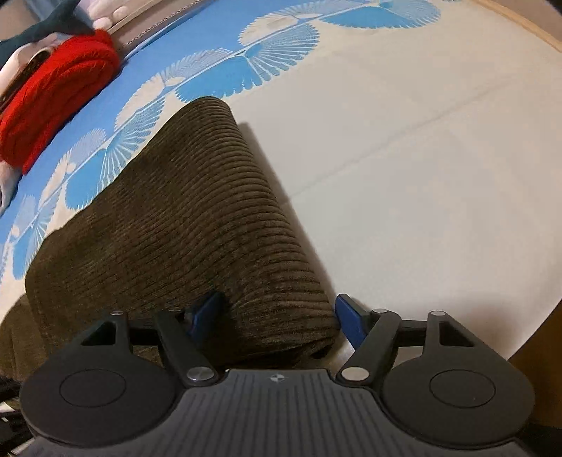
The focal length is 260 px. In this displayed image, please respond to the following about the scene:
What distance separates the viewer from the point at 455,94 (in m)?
0.205

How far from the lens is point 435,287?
15.2 cm

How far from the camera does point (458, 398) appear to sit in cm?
4.2

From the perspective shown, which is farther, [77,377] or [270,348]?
[270,348]

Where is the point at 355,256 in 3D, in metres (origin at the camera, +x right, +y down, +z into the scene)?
(0.053, 0.013, 0.180)

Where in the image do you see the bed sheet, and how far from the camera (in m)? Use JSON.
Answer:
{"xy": [403, 140], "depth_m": 0.204}

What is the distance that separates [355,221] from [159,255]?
0.144 m

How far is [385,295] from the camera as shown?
0.162 m

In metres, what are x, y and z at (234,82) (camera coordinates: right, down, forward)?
(-0.065, -0.225, 0.330)

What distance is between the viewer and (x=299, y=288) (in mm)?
136

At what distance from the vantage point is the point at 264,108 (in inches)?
11.01

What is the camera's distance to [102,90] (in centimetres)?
62.7

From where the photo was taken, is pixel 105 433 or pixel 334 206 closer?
pixel 105 433

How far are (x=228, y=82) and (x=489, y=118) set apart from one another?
34.2 centimetres

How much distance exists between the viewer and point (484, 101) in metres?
0.190

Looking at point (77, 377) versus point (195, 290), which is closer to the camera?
point (77, 377)

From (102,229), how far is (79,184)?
0.288 meters

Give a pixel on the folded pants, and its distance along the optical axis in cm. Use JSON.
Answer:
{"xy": [197, 225], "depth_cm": 16.2}

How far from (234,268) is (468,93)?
295 millimetres
